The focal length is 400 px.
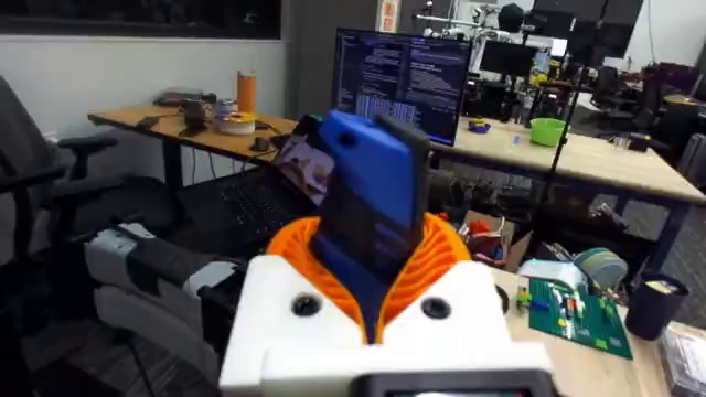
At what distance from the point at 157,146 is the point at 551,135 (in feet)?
7.44

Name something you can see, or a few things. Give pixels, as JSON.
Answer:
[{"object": "screwdriver", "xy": [375, 199]}]

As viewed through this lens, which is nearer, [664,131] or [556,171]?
[556,171]

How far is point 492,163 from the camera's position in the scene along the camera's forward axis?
1.99 m

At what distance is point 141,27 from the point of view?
84.10 inches

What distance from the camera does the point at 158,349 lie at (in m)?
1.58

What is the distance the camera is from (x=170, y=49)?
2306 mm

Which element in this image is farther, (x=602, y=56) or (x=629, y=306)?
(x=602, y=56)

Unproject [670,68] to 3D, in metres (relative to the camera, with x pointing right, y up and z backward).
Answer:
(4.496, 1.788, -5.803)

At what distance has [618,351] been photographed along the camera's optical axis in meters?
0.65

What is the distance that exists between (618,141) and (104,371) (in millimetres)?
2830

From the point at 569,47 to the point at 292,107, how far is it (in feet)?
15.85

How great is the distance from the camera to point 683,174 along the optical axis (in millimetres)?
4221

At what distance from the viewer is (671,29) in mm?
5840

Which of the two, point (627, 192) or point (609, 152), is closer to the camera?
point (627, 192)

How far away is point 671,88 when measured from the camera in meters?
5.76

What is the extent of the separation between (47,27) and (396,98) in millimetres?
1568

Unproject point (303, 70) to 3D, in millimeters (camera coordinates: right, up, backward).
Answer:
(-428, 975, -3201)
